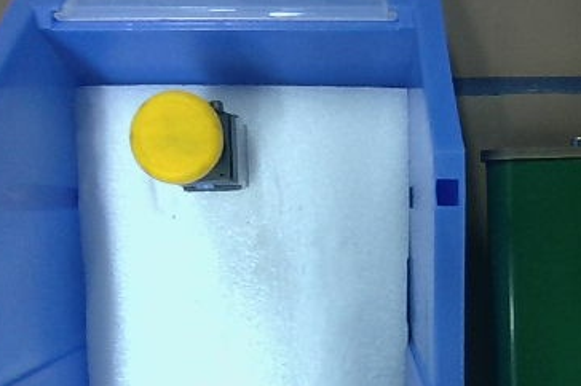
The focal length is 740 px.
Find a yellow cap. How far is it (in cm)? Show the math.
Location: (174, 129)
Edge pixels: (177, 91), (177, 184)
Apparent span = 184 - 91 = 93 px
True span ~ 3.7 cm
Depth = focal length * true span / apparent span = 740 * 3.7 / 93 = 29.4 cm
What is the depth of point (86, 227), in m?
0.380
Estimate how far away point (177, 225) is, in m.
0.380
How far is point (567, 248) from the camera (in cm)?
34.2
